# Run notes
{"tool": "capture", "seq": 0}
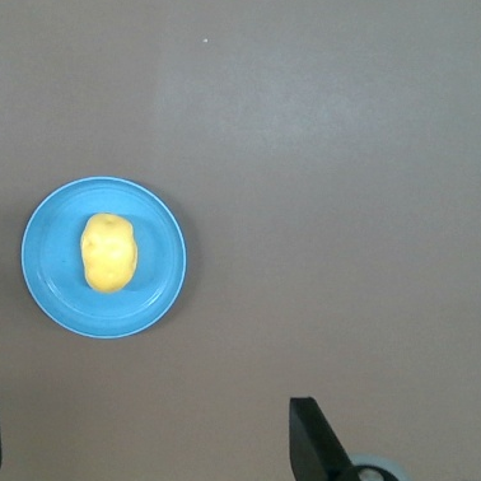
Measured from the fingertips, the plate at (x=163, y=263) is 44 cm away.
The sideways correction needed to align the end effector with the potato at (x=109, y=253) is 6 cm to the left.
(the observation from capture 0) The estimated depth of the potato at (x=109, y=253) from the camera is 55 cm.
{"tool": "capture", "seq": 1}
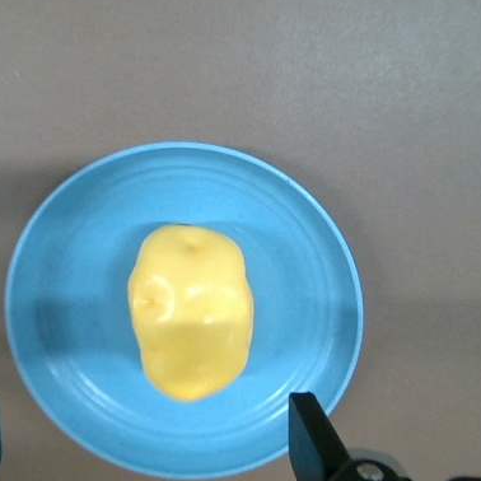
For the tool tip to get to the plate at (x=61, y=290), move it 6 cm to the left, 1 cm up and 13 cm forward.
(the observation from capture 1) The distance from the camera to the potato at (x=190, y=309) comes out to 24 cm.
